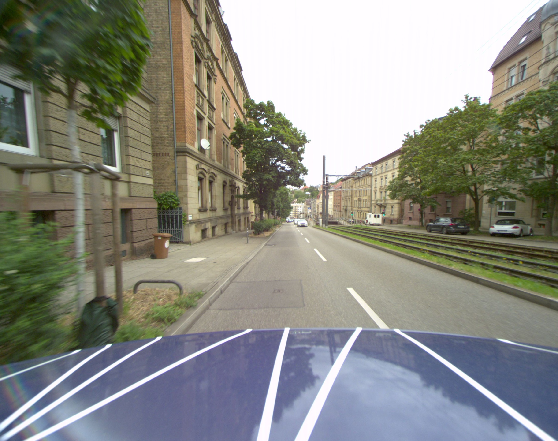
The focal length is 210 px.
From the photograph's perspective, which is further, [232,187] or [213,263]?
[232,187]

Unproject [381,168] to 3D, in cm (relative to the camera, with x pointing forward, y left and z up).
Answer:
(5372, -2642, 1338)

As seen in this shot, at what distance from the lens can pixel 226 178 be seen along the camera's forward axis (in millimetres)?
18116

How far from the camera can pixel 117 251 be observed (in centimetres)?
684

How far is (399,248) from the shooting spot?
412 inches

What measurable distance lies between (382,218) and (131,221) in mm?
44687

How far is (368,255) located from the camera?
869 centimetres

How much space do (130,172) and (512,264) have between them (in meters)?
12.6

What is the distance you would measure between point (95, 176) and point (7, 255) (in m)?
5.61

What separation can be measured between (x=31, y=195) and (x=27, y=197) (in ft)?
0.27

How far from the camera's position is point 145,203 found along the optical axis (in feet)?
26.1

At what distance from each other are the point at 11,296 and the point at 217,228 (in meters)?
14.6

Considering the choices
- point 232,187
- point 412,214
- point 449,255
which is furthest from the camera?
point 412,214

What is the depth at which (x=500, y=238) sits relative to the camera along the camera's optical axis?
16271 millimetres

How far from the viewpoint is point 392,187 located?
29925 millimetres

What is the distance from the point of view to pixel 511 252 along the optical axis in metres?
8.93

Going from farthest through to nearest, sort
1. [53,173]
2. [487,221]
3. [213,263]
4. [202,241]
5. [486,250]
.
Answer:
[487,221], [202,241], [486,250], [213,263], [53,173]

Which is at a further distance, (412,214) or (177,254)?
(412,214)

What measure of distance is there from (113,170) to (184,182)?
13.9 feet

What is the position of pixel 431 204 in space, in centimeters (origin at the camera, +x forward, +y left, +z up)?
(2797, -2061, 215)

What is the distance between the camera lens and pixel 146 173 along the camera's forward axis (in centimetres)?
820

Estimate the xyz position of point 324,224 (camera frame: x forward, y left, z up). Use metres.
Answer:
(31.99, -6.89, -0.55)

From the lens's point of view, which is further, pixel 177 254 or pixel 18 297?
pixel 177 254
